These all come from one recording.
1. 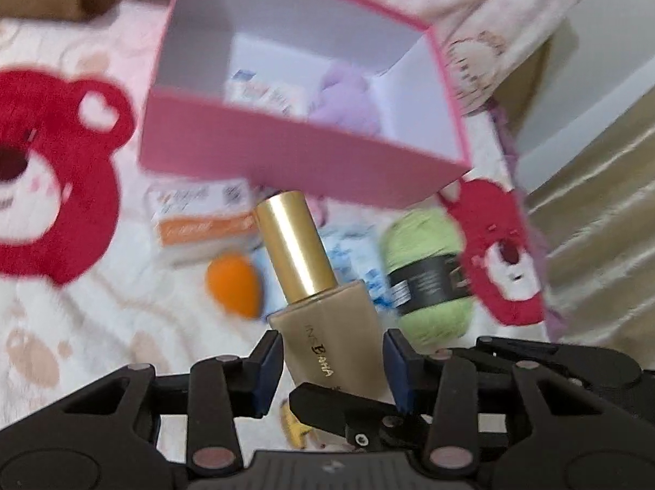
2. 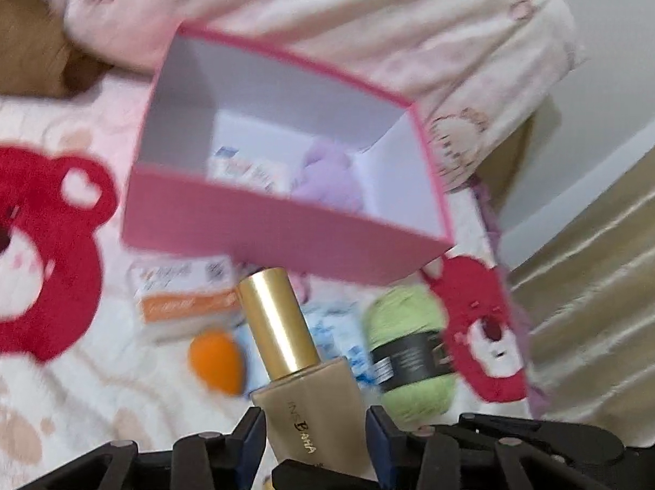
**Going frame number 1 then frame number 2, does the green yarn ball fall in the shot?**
yes

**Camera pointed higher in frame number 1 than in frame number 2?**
no

